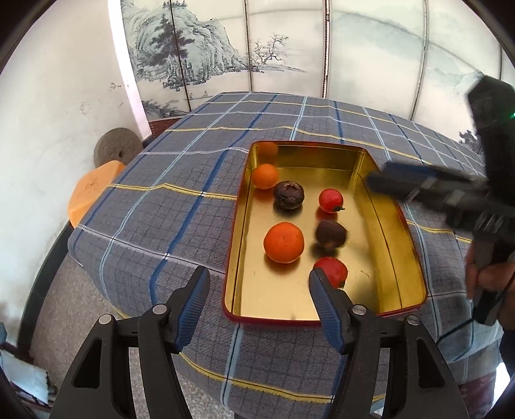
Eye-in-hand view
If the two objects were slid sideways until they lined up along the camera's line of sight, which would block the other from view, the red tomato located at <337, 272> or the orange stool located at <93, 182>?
the red tomato
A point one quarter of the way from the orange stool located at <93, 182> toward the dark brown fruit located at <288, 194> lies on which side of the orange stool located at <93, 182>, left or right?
right
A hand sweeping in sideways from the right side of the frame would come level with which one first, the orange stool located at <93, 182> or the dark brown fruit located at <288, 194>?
the dark brown fruit
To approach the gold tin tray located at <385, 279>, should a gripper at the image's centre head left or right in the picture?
right
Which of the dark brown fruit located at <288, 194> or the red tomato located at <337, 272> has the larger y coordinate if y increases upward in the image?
the dark brown fruit
